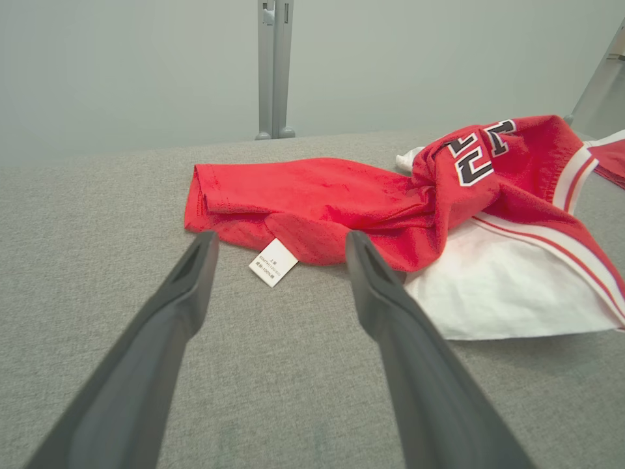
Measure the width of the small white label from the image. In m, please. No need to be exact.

0.03 meters

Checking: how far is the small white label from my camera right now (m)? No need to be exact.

0.25 meters

